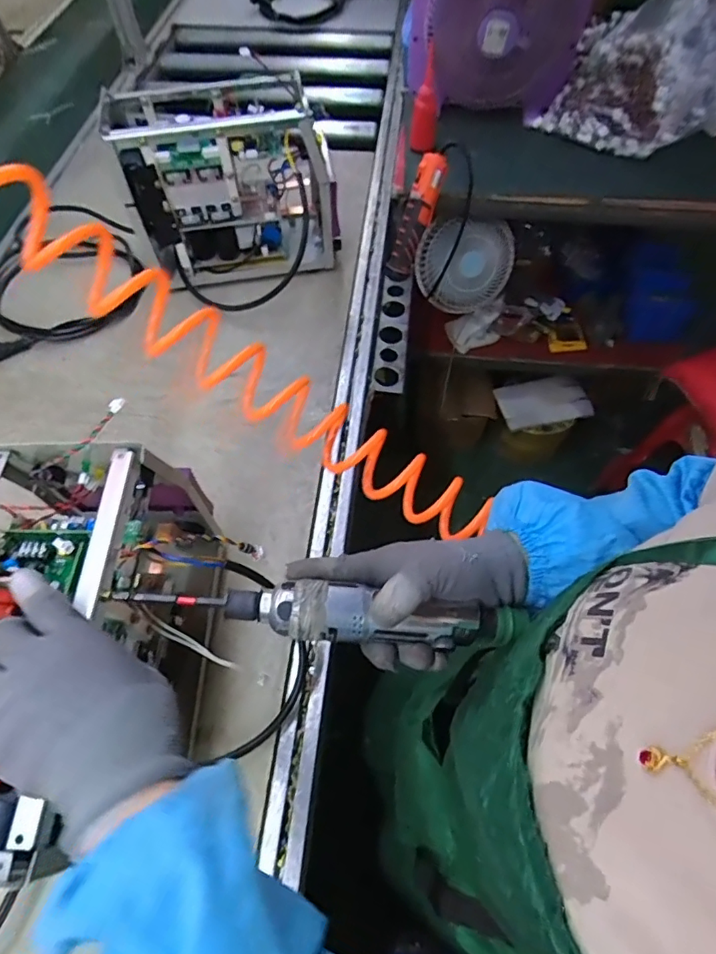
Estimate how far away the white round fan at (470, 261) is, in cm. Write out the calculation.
Edges: (414, 267), (513, 267)
Real size: about 21.5 cm
Size in the image = 513 - 414 = 99 px
Focal length: about 510 px
Depth = focal length * real size / size in the image = 510 * 21.5 / 99 = 110.8 cm
